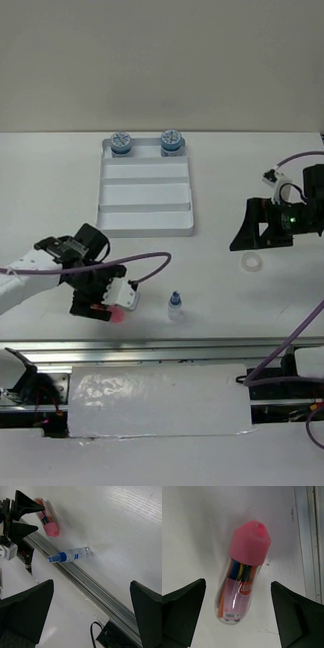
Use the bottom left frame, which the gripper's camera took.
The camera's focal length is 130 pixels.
the bottle @ (70, 555) observed depth:
325 millimetres
the tube @ (48, 521) distance from fingertips:
349 millimetres
the bottle @ (70, 555) left/right from fingers:
60 millimetres left
